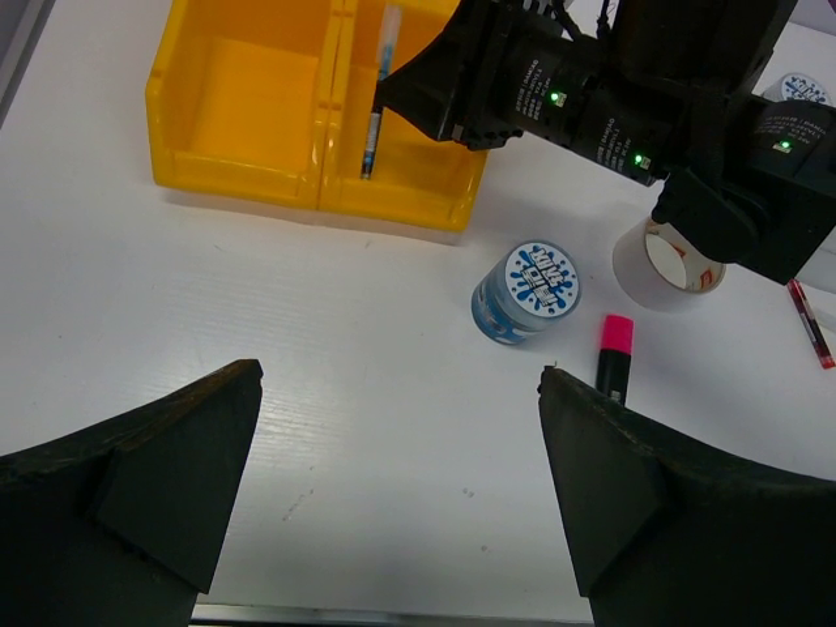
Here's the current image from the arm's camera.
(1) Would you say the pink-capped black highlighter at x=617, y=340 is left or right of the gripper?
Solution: Looks like right.
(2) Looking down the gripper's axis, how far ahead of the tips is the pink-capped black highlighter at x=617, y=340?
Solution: It's 0.182 metres.
